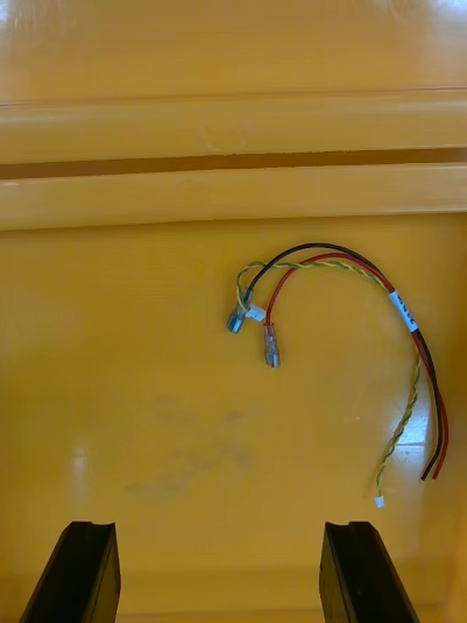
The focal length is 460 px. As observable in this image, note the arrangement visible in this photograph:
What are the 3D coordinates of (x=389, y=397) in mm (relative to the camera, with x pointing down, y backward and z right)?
(45, -243, 82)

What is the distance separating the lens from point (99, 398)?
23.6 cm

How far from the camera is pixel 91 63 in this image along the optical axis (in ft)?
0.587

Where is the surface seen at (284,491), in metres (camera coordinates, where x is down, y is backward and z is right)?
(0.103, -0.263, 0.029)

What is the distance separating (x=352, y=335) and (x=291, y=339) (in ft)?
0.099

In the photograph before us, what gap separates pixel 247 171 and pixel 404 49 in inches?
3.96

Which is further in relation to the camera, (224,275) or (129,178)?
(224,275)

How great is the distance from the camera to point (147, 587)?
289 mm

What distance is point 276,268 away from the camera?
0.213m

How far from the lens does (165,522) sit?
0.882ft

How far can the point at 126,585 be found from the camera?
28.8 cm

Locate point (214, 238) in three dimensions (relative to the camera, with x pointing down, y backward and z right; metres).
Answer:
(-0.033, -0.207, -0.008)

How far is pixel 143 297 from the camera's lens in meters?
0.216

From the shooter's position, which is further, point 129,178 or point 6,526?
point 6,526

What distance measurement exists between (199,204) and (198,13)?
0.294ft

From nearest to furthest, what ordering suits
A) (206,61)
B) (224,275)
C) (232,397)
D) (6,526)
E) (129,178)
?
1. (129,178)
2. (206,61)
3. (224,275)
4. (232,397)
5. (6,526)

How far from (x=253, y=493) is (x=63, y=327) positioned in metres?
0.141

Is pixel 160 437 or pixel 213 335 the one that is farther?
pixel 160 437

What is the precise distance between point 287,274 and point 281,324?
0.084 ft

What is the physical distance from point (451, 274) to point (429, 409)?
0.075m

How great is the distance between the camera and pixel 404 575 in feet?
0.964

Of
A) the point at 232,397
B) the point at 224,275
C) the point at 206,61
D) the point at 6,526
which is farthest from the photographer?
the point at 6,526

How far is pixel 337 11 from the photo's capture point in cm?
17.6
